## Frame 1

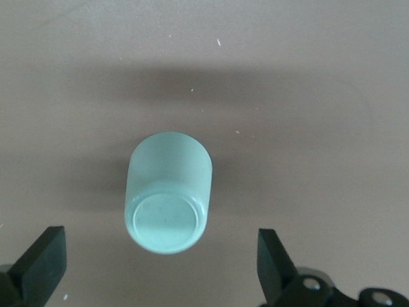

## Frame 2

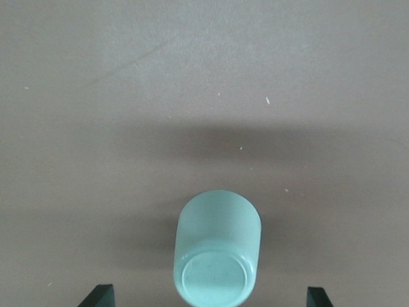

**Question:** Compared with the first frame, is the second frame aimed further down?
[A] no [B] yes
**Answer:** A

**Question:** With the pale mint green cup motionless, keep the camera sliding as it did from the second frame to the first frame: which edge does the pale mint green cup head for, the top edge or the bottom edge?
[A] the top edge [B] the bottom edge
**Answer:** A

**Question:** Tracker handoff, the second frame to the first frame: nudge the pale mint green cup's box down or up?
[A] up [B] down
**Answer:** A

